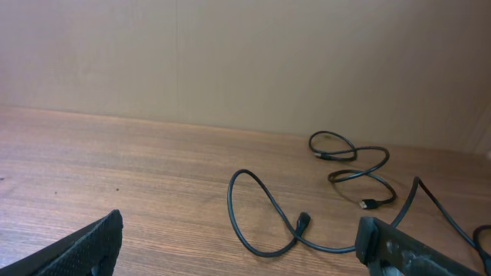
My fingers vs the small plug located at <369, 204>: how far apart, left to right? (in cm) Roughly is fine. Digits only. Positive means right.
20
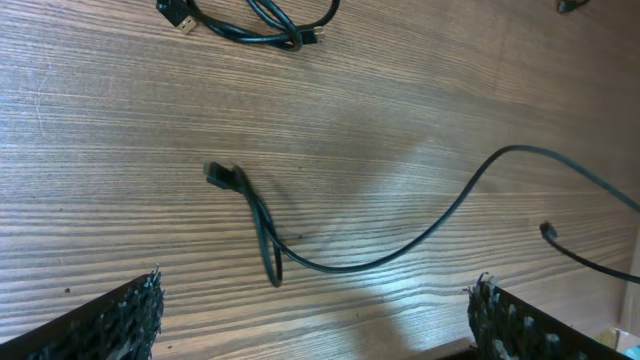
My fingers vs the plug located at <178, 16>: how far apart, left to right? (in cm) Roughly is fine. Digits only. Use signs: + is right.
-10
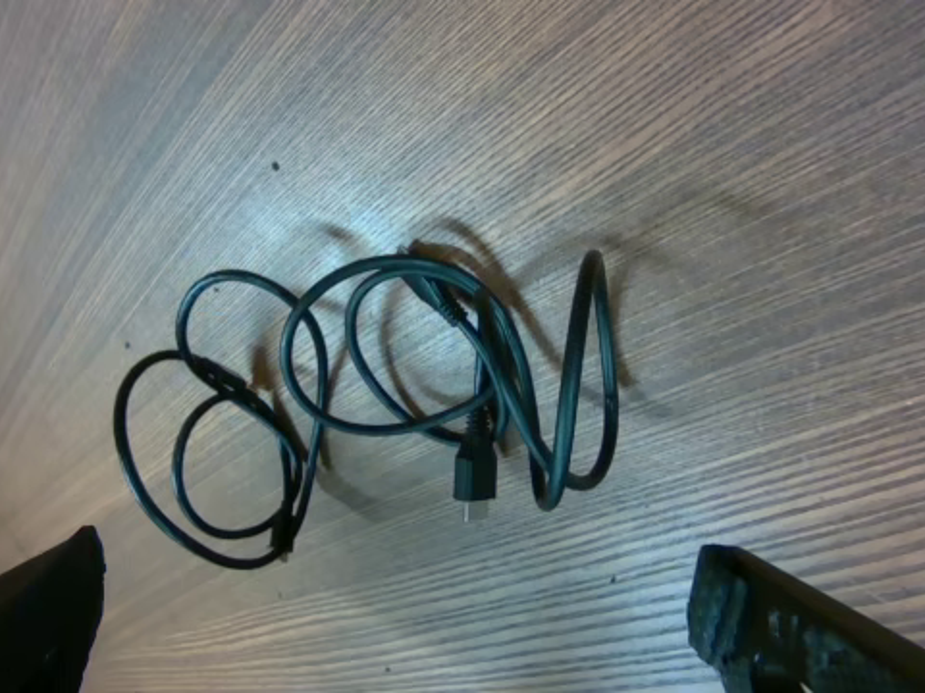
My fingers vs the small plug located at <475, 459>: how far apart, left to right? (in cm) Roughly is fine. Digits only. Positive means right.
3
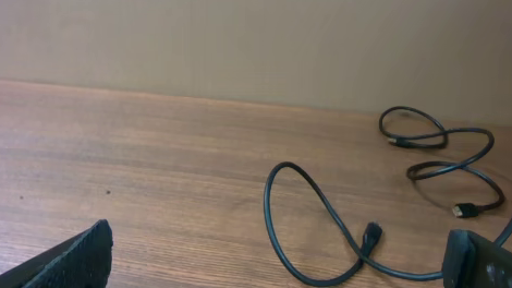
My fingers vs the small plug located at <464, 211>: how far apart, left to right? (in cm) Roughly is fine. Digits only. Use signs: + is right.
20
